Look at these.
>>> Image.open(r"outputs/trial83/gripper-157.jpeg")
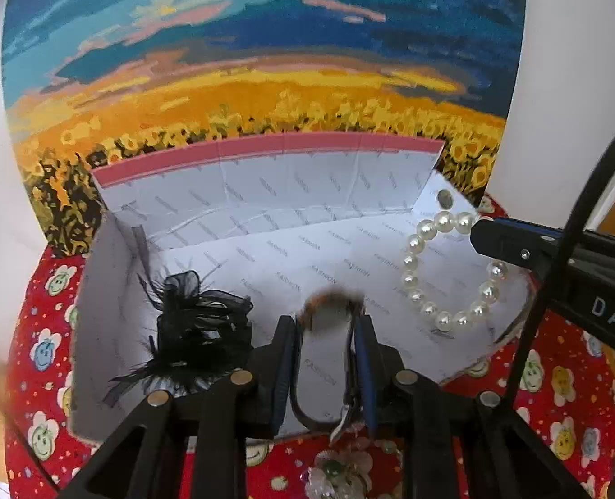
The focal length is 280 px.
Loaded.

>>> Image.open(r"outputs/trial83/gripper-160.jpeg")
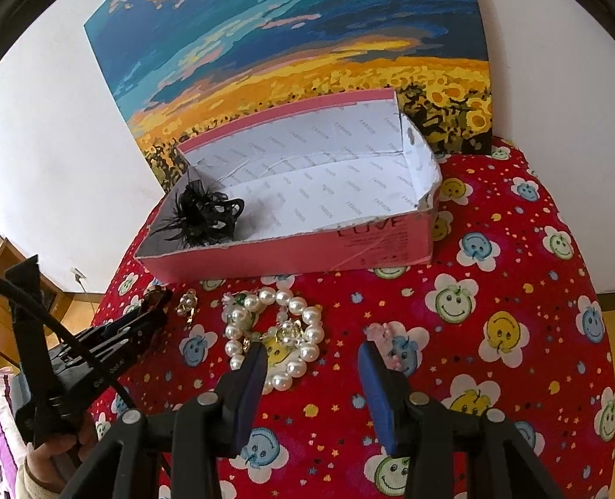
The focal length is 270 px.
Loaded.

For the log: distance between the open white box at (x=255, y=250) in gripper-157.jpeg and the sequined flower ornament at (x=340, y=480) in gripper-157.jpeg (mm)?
175 mm
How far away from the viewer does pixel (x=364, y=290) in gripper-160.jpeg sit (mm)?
188 mm
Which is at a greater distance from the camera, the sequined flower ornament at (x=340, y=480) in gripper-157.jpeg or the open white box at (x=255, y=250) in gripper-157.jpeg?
the open white box
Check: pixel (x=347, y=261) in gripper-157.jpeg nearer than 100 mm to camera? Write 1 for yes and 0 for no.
0
